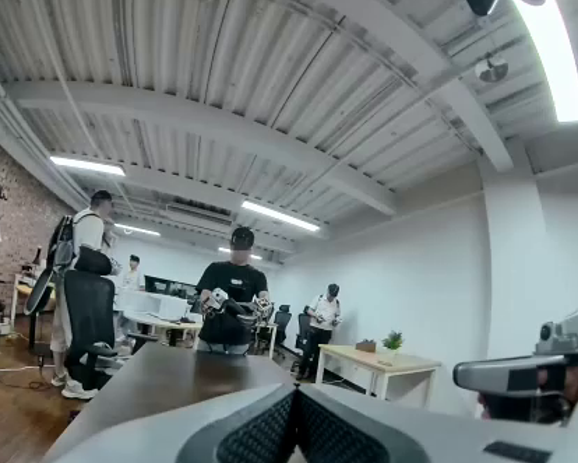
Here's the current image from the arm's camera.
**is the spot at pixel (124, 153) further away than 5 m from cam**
no

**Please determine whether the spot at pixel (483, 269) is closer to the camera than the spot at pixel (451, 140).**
yes

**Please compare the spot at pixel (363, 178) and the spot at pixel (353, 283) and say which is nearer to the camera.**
spot at pixel (363, 178)

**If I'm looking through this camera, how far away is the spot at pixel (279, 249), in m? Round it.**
5.5

